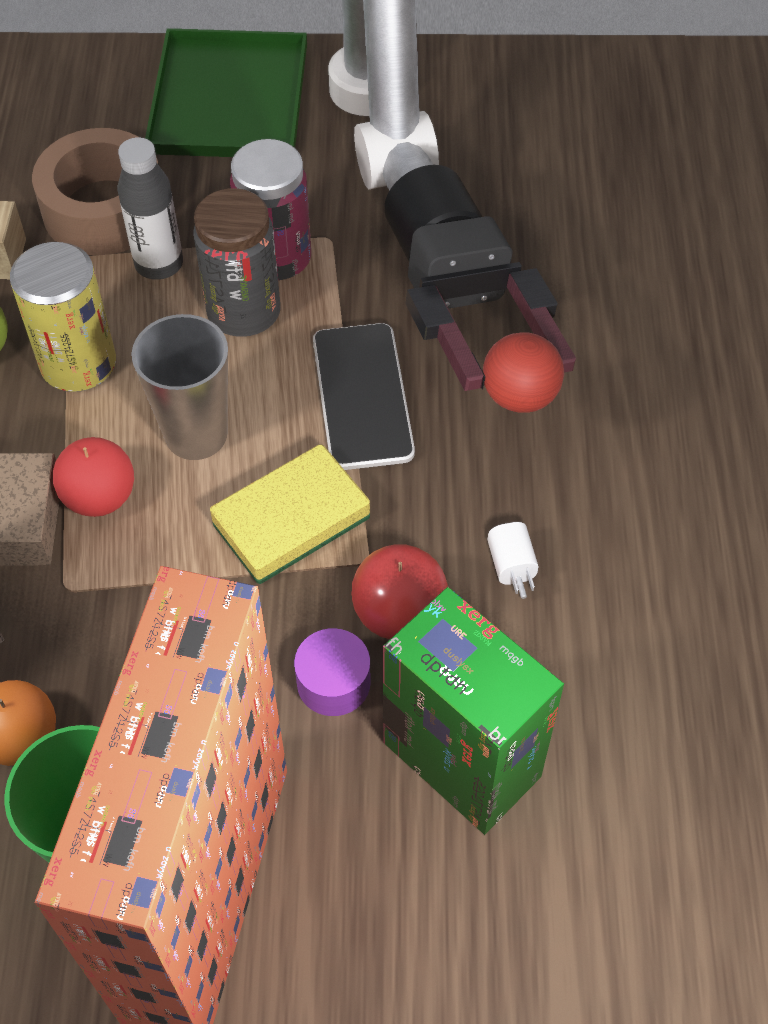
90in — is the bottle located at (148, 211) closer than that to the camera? Yep.
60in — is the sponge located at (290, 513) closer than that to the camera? Yep.
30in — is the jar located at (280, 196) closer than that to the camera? Nope.
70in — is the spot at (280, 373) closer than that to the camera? Yep.
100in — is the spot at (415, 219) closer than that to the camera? Yep.
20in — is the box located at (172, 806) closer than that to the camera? Nope.
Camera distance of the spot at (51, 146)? 51.5in.
